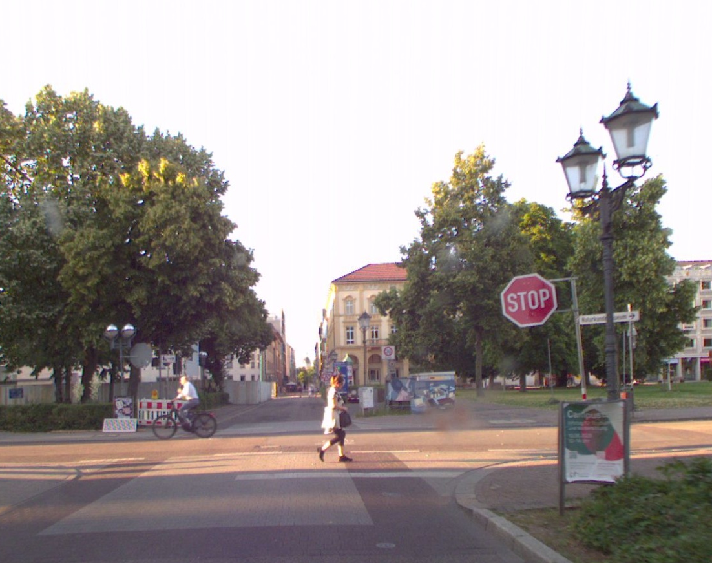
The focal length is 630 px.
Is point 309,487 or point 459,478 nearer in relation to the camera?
point 309,487

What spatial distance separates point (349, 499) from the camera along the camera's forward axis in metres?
7.90

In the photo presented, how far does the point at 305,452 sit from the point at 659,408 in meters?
17.8

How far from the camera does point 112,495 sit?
858 cm

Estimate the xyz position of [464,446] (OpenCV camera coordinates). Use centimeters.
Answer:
(242, 371, 1410)

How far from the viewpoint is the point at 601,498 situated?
5770 millimetres

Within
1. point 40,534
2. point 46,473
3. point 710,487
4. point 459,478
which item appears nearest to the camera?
point 710,487

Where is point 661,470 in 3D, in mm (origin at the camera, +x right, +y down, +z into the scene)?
(2726, 1699, 5736)

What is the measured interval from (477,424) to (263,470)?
37.9 ft

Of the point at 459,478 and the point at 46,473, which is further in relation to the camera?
the point at 46,473

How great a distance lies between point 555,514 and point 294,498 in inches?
127

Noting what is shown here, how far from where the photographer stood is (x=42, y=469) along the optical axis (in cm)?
1159

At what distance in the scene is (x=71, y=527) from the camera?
6.53 m

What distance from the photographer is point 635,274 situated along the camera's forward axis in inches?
1051

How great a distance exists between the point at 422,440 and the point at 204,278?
506 inches

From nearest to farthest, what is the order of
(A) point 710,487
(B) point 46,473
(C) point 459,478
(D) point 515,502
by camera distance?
1. (A) point 710,487
2. (D) point 515,502
3. (C) point 459,478
4. (B) point 46,473

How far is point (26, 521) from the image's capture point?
6.93 metres

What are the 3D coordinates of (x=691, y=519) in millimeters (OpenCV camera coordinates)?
(2549, 1806, 4828)

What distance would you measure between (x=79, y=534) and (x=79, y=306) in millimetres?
19795

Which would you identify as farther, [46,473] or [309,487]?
[46,473]

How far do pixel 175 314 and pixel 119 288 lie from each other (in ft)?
8.08

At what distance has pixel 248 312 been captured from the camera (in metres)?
26.9

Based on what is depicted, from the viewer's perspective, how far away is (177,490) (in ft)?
28.8
